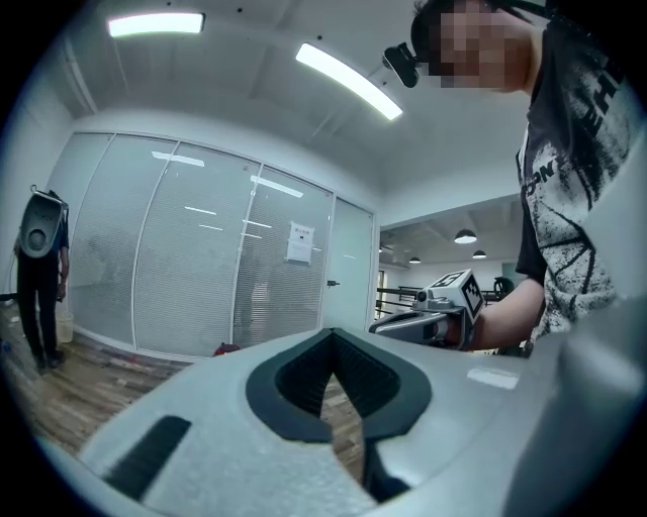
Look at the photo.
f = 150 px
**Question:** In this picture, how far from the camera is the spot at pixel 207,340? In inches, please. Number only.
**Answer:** 48.8

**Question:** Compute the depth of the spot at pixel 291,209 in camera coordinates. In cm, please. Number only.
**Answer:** 183.4

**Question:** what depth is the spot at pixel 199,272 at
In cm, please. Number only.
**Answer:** 125.7

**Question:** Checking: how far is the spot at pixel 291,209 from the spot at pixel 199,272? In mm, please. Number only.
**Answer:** 1252

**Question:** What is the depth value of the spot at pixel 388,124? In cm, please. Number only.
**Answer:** 191.1

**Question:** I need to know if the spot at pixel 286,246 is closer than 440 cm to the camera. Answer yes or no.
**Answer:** yes

